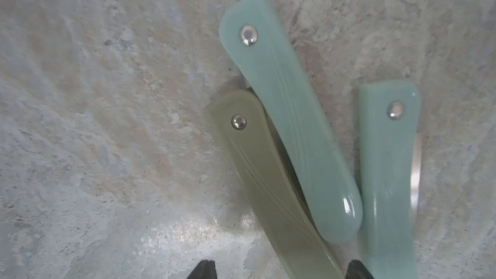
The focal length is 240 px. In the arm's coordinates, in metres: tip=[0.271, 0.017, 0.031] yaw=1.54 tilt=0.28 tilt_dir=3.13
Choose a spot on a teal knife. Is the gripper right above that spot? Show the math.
Teal knife: at (288, 116)
Going straight down, the gripper lands at: (281, 253)
Offset right in the picture ≈ 0.002 m
Offset up in the picture ≈ 0.054 m
Picture right, in the arm's axes = (cos(yaw), sin(yaw)) = (cos(1.54), sin(1.54)) = (0.031, 1.000)
Picture up, in the arm's axes = (-sin(yaw), cos(yaw)) = (-1.000, 0.031)
Move = offset right × picture right + offset up × picture up = 0.002 × (0.031, 1.000) + 0.054 × (-1.000, 0.031) = (-0.054, 0.004) m
Goal = tip + move = (0.271, 0.017) + (-0.054, 0.004) = (0.217, 0.021) m
Distance to move = √((-0.054)² + 0.004²) = 0.054 m
Lined up (within 0.02 m)? 0.054 ≥ 0.02, so no
